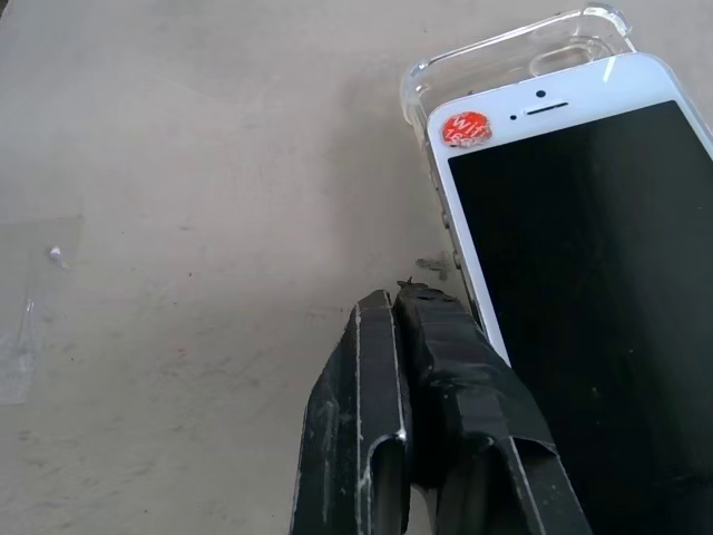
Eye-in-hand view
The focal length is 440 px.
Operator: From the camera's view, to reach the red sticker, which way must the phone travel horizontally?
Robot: Left
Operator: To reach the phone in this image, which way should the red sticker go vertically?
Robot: Down
